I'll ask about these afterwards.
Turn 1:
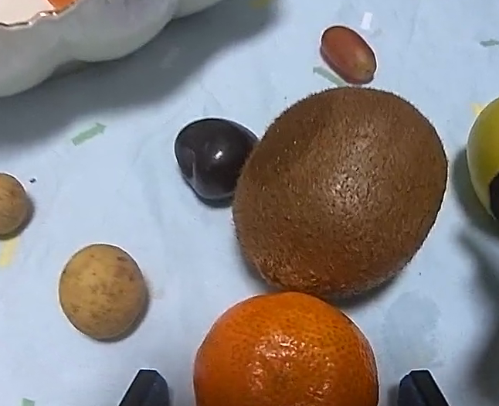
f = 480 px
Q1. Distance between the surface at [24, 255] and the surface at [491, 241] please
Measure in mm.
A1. 161

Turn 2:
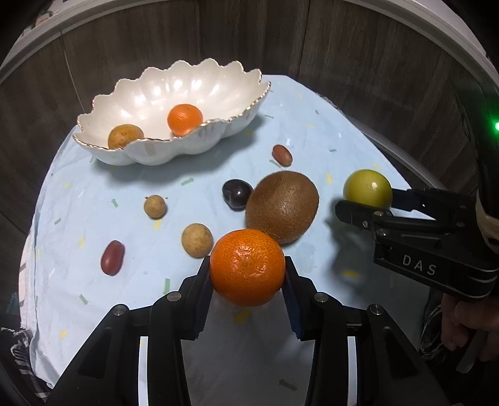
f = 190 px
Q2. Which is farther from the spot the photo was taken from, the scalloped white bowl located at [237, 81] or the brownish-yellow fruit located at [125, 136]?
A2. scalloped white bowl

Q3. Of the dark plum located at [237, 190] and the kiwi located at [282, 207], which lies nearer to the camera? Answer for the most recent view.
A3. kiwi

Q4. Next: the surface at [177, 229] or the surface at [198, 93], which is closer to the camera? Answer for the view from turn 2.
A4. surface at [177, 229]

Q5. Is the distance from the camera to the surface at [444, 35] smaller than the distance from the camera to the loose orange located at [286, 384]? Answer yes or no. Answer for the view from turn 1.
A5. no

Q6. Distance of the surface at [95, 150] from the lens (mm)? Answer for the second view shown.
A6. 136

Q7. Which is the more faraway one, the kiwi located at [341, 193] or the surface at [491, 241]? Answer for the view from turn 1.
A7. surface at [491, 241]

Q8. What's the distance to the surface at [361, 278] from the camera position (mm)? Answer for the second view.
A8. 143

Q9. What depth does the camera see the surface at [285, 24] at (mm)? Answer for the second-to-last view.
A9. 216

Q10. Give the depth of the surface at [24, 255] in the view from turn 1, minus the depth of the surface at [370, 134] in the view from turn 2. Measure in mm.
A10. -238

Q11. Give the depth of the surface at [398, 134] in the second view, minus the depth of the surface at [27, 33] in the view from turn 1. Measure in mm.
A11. 196

